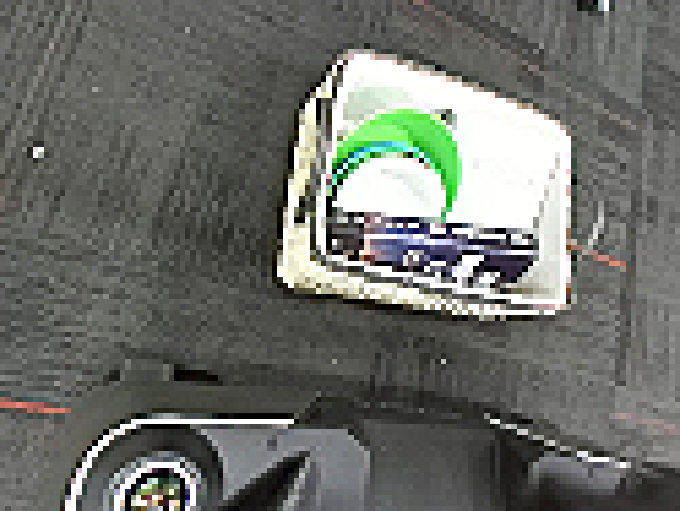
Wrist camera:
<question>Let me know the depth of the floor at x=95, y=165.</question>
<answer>636 millimeters from the camera.</answer>
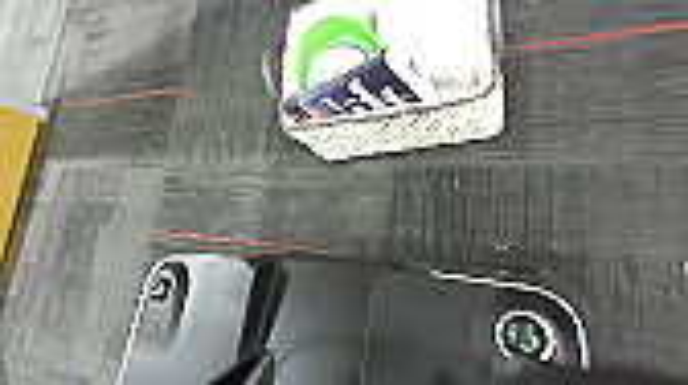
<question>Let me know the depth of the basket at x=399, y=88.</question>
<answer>577 millimeters from the camera.</answer>
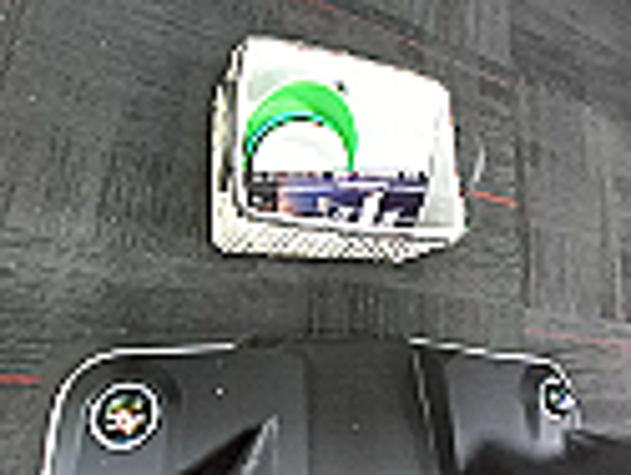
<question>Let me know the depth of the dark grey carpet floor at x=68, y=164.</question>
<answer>678 millimeters from the camera.</answer>
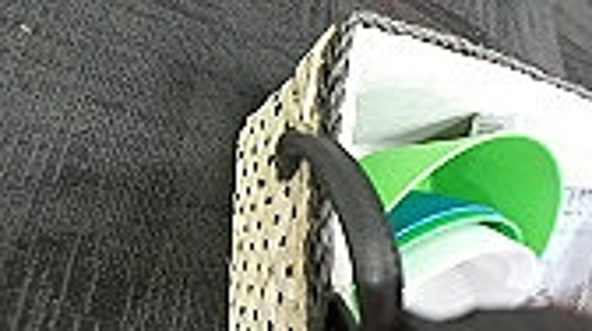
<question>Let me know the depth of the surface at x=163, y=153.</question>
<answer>276 millimeters from the camera.</answer>
